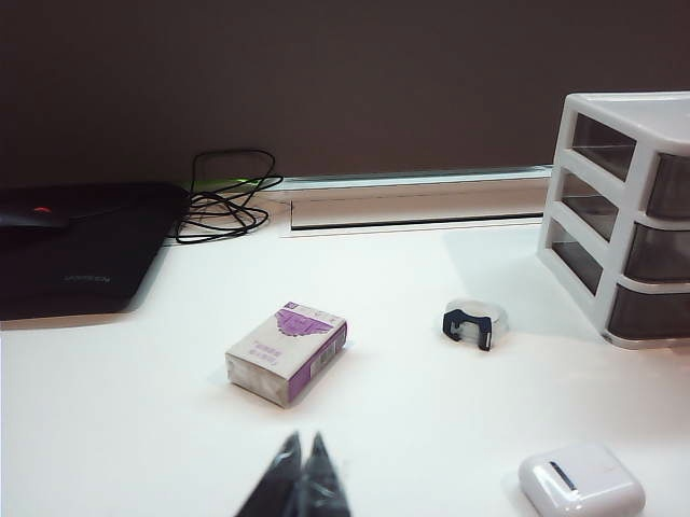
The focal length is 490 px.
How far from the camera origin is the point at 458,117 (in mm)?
644

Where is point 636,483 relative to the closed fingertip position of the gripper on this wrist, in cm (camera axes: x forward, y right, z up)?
(15.1, 15.1, -7.4)

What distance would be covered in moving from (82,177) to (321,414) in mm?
501

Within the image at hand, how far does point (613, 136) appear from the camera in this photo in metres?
0.38

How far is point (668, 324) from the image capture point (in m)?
0.38

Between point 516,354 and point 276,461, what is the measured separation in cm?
19.1

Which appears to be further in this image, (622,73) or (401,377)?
(622,73)

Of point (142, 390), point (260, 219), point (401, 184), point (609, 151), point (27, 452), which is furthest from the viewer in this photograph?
point (401, 184)

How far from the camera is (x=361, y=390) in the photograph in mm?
334

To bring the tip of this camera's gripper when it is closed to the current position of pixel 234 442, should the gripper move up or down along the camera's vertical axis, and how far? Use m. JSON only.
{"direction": "down", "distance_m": 0.072}

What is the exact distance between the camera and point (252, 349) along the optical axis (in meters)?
0.33

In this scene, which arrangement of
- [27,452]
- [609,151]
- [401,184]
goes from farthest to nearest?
[401,184] → [609,151] → [27,452]

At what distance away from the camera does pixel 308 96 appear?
2.001 feet

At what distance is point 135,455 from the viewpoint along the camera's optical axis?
11.35 inches

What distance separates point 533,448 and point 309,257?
286 mm

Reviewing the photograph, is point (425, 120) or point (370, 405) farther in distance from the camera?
point (425, 120)

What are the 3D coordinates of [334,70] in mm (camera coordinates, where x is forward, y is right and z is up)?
(597, -24, 231)

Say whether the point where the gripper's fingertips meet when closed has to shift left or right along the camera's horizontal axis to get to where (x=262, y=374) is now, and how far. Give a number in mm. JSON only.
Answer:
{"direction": "left", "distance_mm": 50}

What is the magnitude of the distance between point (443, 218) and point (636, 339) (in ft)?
0.87

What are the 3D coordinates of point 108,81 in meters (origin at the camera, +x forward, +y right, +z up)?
(0.577, -0.288, 0.210)

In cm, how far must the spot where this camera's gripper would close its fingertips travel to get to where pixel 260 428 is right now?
22.6

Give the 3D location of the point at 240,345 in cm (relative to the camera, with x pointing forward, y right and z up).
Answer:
(33.2, -7.7, -5.8)

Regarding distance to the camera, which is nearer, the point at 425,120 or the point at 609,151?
the point at 609,151

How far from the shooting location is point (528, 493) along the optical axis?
10.00 inches

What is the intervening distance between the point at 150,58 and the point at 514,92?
0.45m

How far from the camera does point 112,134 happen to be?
1.999ft

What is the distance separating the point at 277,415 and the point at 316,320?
0.07 m
